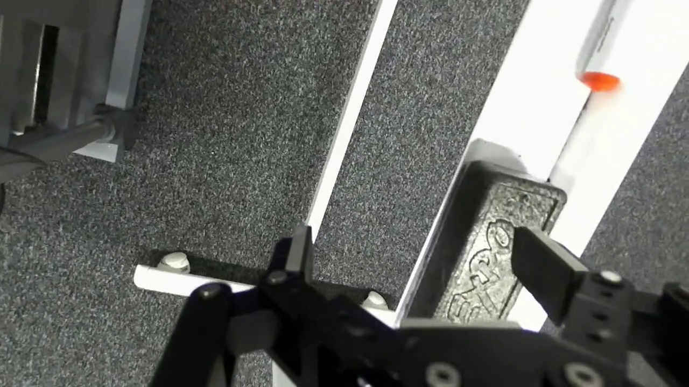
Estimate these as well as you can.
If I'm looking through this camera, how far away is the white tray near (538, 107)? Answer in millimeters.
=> Looks like 216 mm.
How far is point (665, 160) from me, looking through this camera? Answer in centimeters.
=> 121.8 cm or so.
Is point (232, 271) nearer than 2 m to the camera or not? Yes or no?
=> Yes
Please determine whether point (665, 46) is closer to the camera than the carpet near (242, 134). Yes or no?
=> Yes
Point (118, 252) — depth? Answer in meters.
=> Approximately 0.985 m.
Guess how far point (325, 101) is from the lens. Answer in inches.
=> That's 37.8 in.
